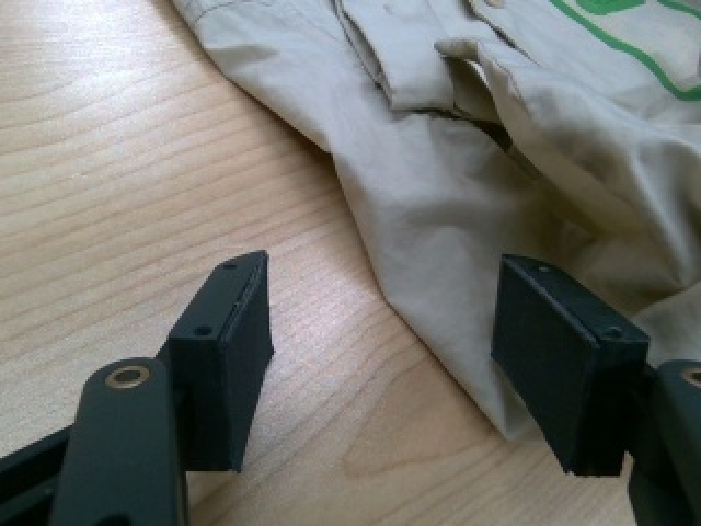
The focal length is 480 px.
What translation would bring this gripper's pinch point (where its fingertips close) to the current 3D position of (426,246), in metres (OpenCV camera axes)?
(0.010, -0.011, 0.000)

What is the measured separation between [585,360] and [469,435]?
0.157 feet

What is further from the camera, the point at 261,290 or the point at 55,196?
the point at 55,196

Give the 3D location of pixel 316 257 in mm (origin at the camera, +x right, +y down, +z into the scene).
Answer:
(-9, -1, 125)

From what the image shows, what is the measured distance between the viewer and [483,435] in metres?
0.108

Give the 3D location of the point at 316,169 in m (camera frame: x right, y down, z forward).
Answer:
(-0.010, -0.027, 0.137)

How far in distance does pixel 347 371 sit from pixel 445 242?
0.039m

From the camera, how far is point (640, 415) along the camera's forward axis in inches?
2.62

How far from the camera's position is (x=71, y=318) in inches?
3.96

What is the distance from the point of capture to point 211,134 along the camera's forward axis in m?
0.139

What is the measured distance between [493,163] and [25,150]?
12.4 cm

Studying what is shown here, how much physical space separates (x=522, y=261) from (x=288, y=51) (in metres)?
0.105

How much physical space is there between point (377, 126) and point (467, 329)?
0.067 metres

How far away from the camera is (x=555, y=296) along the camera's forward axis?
7.9 centimetres

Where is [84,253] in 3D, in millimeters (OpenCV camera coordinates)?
(-62, -2, 109)

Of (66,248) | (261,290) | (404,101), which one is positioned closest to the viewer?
(261,290)

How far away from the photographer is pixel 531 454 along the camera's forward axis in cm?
10.6

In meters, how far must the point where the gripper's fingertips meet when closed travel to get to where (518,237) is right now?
0.038

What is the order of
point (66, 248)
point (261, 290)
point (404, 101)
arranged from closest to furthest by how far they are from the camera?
point (261, 290) → point (66, 248) → point (404, 101)

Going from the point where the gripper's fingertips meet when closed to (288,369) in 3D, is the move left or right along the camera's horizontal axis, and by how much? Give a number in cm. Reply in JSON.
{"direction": "left", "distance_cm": 2.2}

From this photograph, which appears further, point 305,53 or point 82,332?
point 305,53

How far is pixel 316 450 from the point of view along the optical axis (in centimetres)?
9.9

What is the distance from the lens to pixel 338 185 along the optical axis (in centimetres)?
13.6

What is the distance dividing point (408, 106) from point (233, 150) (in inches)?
2.10

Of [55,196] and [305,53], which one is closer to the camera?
[55,196]

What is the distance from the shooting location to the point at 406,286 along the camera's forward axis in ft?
0.352

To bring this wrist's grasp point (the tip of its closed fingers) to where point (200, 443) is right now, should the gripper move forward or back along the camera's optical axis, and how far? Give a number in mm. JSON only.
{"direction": "back", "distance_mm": 44}
